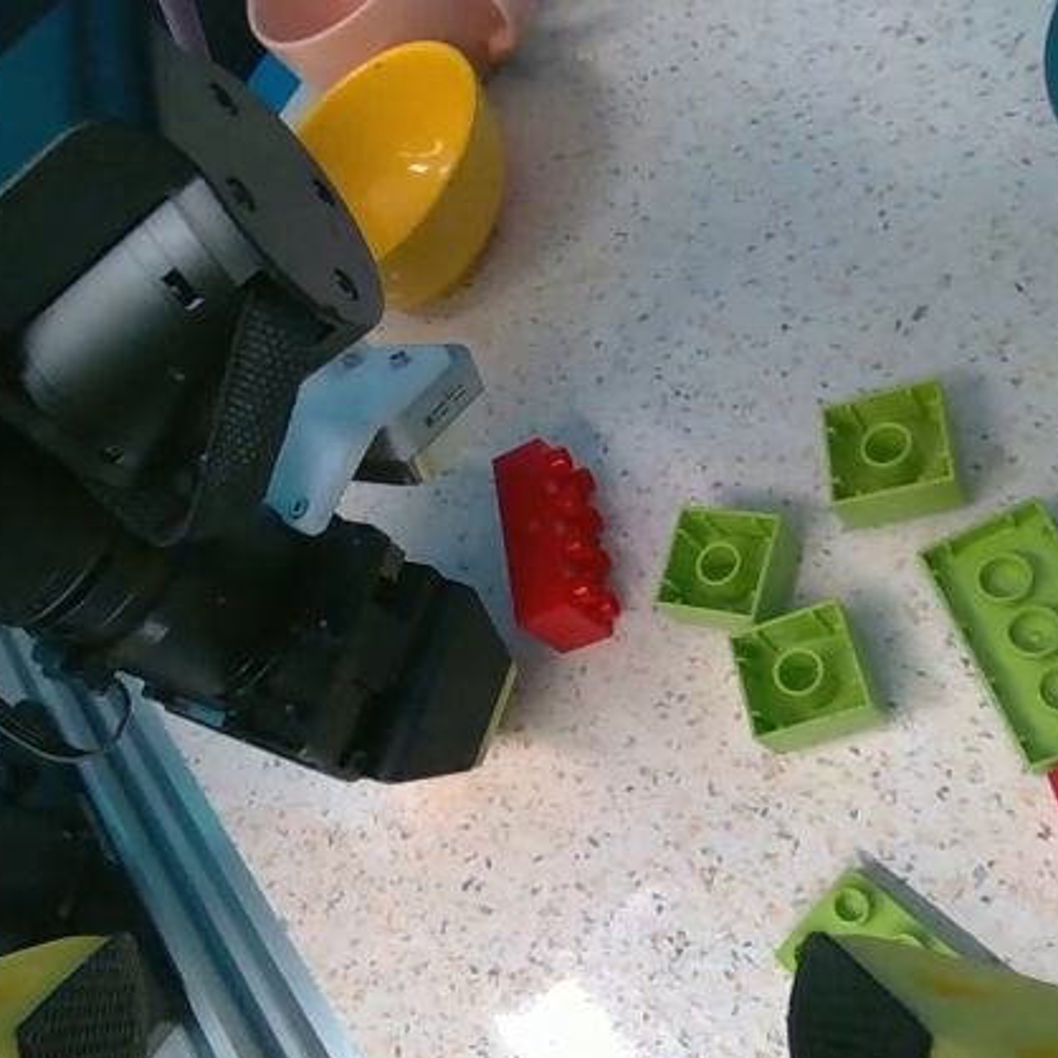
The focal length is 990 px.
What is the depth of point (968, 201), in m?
0.300
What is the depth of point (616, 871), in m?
0.298
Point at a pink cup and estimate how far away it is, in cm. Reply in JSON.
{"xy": [310, 39], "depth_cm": 40.6}
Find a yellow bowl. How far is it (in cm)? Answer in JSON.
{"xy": [406, 140], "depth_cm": 42.3}
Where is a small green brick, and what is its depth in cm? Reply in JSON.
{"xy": [889, 444], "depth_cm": 27.4}
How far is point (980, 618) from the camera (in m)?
0.253
